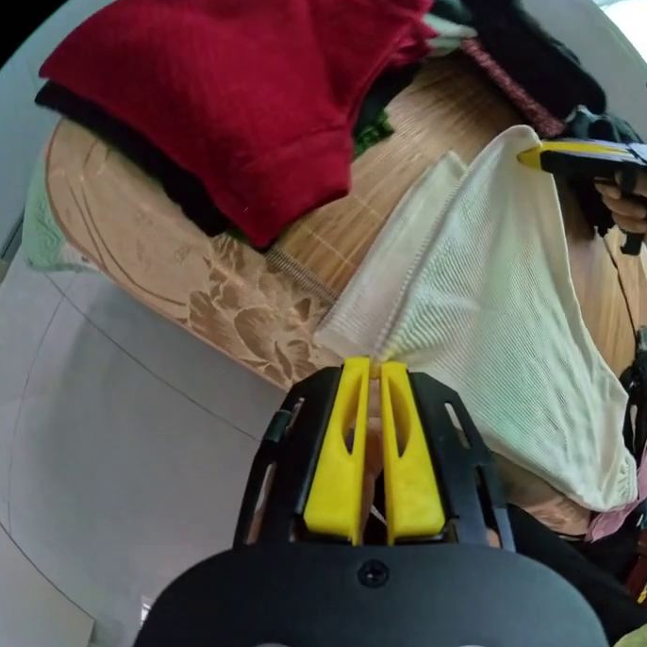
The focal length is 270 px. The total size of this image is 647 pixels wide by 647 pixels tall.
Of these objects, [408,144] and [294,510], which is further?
[408,144]

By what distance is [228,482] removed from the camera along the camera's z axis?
2.428ft

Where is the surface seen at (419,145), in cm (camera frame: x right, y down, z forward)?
(11.9, -25.2, 31.5)

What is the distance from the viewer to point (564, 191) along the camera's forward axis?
0.439m

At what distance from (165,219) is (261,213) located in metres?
0.172

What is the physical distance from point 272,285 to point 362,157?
0.606ft

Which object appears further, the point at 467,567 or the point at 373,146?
the point at 373,146

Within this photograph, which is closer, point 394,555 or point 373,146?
point 394,555

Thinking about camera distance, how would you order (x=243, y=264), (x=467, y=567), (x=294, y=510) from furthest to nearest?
(x=243, y=264)
(x=294, y=510)
(x=467, y=567)

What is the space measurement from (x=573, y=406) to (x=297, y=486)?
534 mm

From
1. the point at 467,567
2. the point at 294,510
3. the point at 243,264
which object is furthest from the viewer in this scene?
the point at 243,264

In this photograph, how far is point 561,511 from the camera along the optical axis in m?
0.361

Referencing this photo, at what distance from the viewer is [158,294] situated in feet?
1.005

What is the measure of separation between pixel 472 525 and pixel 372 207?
0.297 metres

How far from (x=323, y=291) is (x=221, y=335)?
14.7 centimetres

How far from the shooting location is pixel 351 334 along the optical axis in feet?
0.798

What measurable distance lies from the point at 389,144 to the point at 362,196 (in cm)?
10.0

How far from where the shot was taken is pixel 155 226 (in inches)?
10.18

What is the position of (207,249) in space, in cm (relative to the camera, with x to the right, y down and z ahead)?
(-12.0, -7.7, 26.1)

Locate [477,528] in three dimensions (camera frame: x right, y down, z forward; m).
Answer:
(0.037, 0.051, 0.045)

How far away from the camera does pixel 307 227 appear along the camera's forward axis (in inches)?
10.34

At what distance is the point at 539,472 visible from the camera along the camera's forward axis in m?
0.292

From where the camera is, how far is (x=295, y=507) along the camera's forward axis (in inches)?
2.33
